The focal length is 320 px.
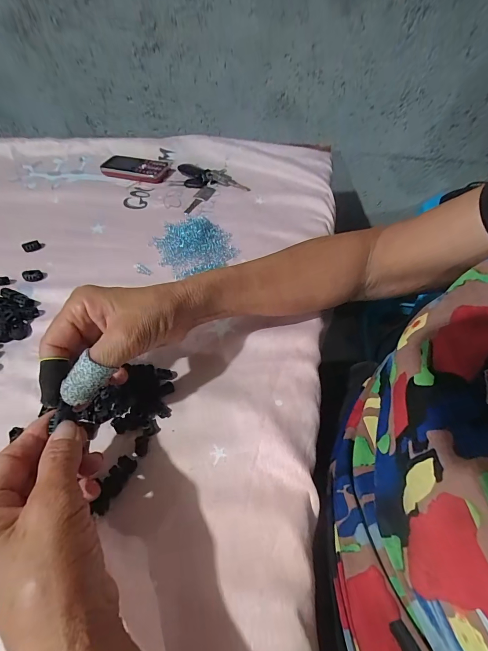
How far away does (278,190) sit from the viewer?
50.9 cm

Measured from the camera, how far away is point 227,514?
0.769 feet

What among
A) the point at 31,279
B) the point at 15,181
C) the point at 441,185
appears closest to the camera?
the point at 31,279

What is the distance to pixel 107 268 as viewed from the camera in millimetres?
419

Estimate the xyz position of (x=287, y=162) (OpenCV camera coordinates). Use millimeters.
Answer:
(77, -287, 562)

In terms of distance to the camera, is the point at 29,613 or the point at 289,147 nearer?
the point at 29,613

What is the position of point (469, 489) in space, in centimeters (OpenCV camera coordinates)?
(10.6, 7.7, 15.0)

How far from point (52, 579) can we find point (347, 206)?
0.825 m

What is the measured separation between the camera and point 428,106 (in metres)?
0.593

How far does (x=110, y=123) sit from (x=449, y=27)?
2.421 feet

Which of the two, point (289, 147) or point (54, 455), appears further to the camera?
point (289, 147)

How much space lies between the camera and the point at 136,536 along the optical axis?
0.754 ft

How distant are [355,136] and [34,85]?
2.566 feet

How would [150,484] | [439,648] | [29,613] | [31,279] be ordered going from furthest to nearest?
[31,279]
[150,484]
[439,648]
[29,613]

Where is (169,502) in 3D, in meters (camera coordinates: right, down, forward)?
(-0.056, 0.134, 0.243)

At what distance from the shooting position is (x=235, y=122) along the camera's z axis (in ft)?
2.459

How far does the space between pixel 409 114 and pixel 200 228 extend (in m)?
0.496

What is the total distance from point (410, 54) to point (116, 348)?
2.296 feet

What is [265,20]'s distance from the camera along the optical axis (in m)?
0.589

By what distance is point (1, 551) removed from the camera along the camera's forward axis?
6.05 inches

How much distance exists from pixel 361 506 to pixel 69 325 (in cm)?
25.1

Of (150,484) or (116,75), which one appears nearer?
(150,484)

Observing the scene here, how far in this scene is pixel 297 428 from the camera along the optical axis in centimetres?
26.8
